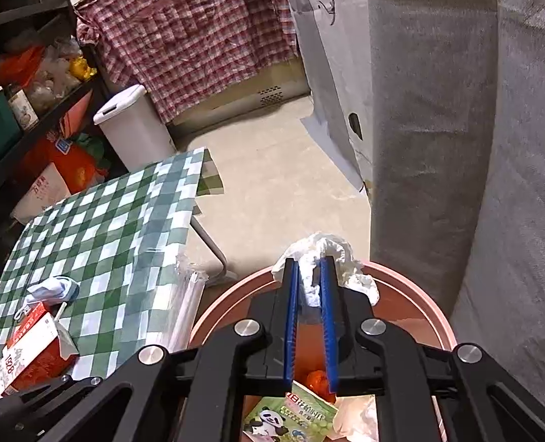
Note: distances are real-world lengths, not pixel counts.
[request] Between the point at x=327, y=98 and the point at x=240, y=213, what's the distance? No need to be exact. Write numbers in words.
[reply] three hundred ninety-eight millimetres
[request] Estimate the distance from the camera to the point at x=346, y=117. No need to be exact. Write numbers in words.
[reply] five hundred ninety-nine millimetres
[request] The point at x=240, y=213 is how far from the camera? No need to be exact. Write numbers in words.
[reply] eight hundred seventy-six millimetres
